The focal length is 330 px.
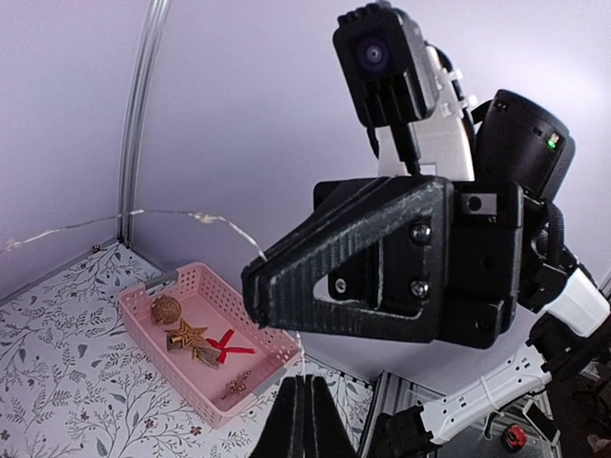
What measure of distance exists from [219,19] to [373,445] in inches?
32.80

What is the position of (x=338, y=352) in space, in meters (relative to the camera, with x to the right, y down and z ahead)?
(0.080, 0.287, 0.692)

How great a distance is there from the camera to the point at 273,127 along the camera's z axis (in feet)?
1.824

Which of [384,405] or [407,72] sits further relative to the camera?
[384,405]

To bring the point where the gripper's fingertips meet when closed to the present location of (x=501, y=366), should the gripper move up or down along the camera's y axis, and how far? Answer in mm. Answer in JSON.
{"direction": "down", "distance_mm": 148}

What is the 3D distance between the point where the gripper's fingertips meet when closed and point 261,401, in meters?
0.502

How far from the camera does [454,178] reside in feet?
0.449

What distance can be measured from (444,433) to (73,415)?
0.556 meters

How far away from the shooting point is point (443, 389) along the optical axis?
2.096 ft

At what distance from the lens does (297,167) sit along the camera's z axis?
0.568 metres

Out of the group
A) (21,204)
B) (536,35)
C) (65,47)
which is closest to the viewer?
(536,35)

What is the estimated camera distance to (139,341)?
1.647ft

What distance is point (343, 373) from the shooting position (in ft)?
2.143

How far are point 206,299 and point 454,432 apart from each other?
1.784 ft

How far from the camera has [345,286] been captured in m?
0.136

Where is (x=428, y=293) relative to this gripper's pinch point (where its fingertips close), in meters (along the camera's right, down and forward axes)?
(0.047, -0.026, 0.020)

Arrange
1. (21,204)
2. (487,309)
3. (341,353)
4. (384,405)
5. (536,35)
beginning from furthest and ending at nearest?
(341,353)
(384,405)
(21,204)
(536,35)
(487,309)

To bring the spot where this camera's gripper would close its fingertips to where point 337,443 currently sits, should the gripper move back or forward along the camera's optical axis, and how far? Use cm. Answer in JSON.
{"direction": "back", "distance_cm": 3.4}

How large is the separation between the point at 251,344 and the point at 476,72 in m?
0.635

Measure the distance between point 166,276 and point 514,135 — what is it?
60.1cm

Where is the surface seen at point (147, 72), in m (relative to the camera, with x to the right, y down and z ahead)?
(-0.333, -0.328, 0.593)

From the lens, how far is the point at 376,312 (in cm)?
10.2

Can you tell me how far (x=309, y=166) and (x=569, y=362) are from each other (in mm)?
504

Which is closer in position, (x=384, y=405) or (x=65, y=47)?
(x=65, y=47)

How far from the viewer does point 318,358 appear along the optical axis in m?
0.685

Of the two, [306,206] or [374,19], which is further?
[306,206]

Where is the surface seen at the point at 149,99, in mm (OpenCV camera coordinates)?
(-336, -274, 625)
